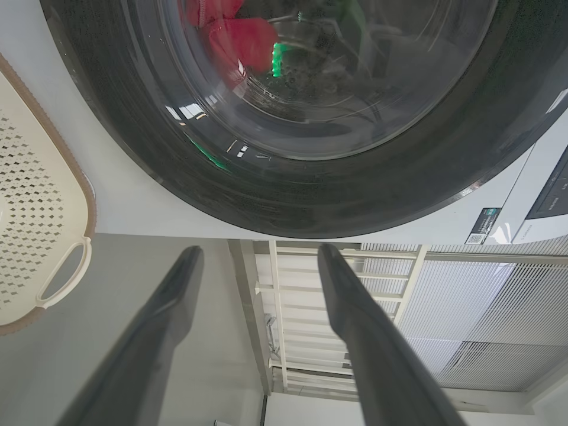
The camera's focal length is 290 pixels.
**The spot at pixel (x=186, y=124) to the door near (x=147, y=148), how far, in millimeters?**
About 53 millimeters.

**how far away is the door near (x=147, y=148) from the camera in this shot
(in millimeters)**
About 328 millimeters.

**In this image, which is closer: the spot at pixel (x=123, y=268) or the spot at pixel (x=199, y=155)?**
The spot at pixel (x=199, y=155).

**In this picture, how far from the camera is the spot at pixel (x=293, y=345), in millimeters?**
About 2488 millimeters.

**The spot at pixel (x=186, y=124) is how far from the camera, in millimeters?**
About 331 millimeters.

